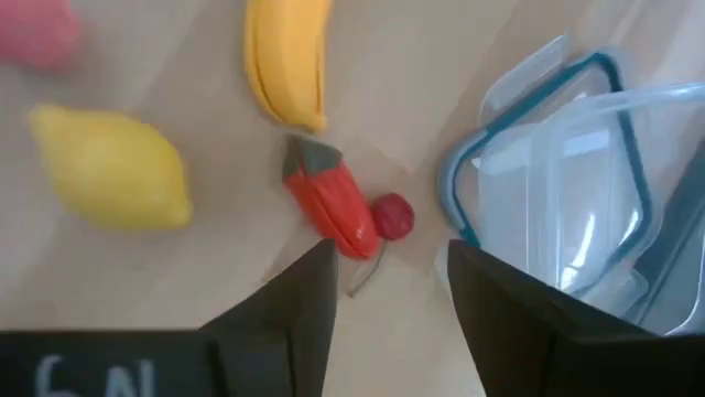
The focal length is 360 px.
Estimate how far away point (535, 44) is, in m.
0.234
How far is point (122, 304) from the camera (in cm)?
16.9
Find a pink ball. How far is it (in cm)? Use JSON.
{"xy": [40, 27], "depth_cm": 12.3}
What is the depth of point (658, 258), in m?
0.280
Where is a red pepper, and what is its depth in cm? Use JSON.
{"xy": [320, 181], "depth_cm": 16.8}
